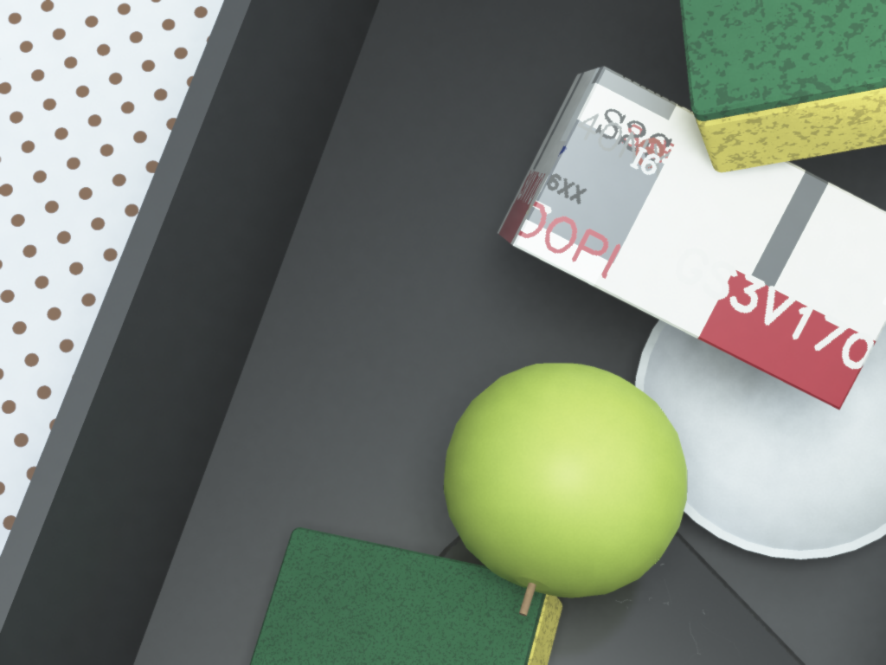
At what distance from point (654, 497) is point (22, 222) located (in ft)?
0.942

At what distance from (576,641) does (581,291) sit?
0.134 metres

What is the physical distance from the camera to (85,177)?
67.3 cm

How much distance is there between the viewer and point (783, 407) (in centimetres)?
63.5

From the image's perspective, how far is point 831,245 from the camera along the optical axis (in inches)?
21.56

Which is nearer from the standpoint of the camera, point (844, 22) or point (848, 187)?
point (844, 22)

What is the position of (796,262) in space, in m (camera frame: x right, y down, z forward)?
(0.113, -0.022, 0.548)

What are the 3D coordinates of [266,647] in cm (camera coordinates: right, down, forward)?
(-6.0, 10.7, 58.2)

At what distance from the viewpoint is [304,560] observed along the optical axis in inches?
23.26

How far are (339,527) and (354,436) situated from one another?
35 mm

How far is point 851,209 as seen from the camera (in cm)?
54.7

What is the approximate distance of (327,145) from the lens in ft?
2.210

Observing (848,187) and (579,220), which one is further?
(848,187)

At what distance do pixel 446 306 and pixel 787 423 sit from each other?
0.442 ft

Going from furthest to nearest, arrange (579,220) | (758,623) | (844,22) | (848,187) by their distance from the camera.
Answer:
(848,187) > (758,623) > (579,220) > (844,22)

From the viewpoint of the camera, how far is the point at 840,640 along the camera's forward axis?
0.611 m

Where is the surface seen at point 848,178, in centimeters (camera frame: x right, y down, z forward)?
(15.8, -6.0, 66.8)

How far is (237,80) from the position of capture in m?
0.517

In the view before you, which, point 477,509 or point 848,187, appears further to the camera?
point 848,187

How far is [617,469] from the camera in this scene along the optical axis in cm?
51.3

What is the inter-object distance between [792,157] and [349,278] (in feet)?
0.634

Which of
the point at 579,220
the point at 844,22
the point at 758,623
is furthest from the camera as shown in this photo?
the point at 758,623

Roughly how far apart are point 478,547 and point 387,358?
130 millimetres
